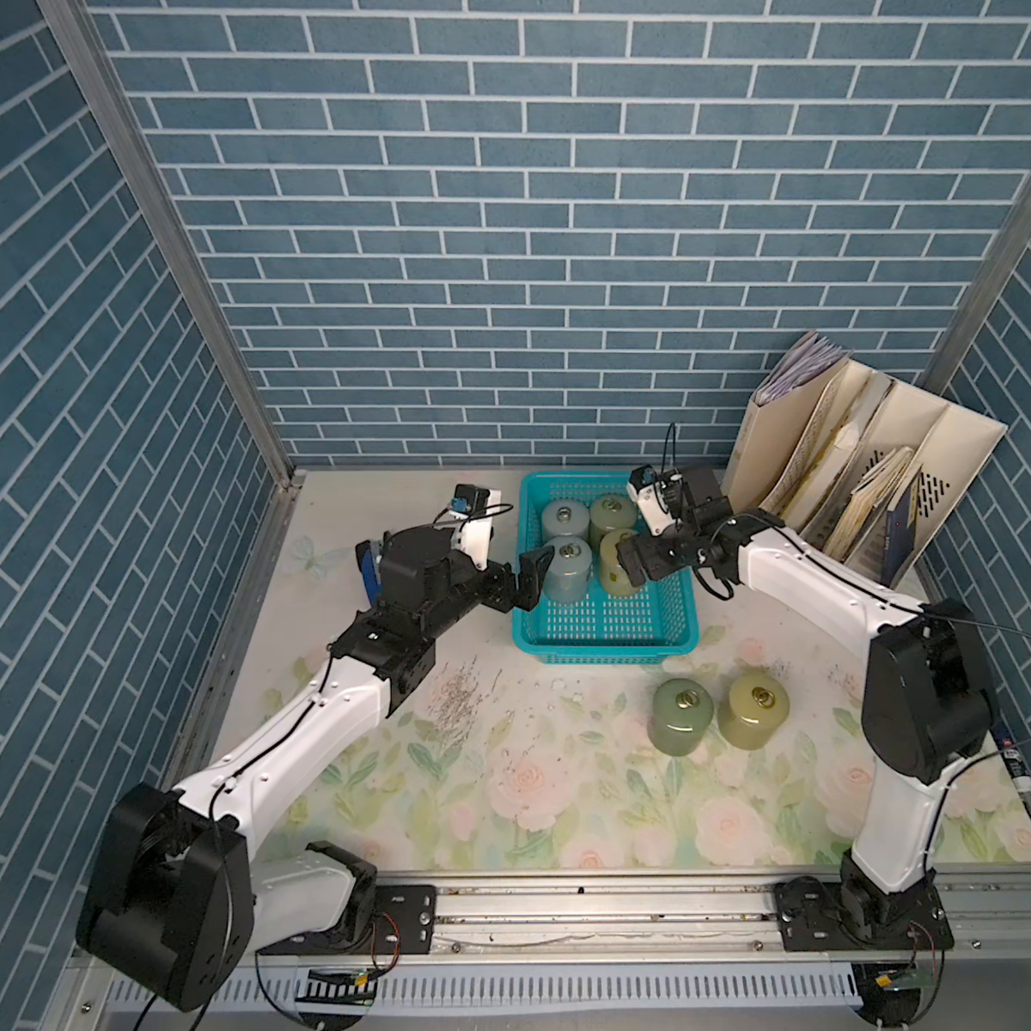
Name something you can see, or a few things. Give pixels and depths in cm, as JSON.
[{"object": "dark green tea canister", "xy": [678, 716], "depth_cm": 84.0}, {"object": "yellow-green tea canister", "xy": [753, 711], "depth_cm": 83.9}, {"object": "teal plastic basket", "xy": [535, 491], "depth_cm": 108.7}, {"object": "dark blue booklet", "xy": [899, 542], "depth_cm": 97.8}, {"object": "beige file organizer", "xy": [860, 463], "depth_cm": 109.5}, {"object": "aluminium front rail", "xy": [485, 951], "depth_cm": 73.5}]
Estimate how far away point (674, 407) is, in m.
1.164
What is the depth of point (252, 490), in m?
1.177
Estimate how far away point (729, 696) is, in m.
0.855
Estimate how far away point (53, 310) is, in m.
0.704
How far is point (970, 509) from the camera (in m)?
1.027
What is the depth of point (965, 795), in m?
0.860
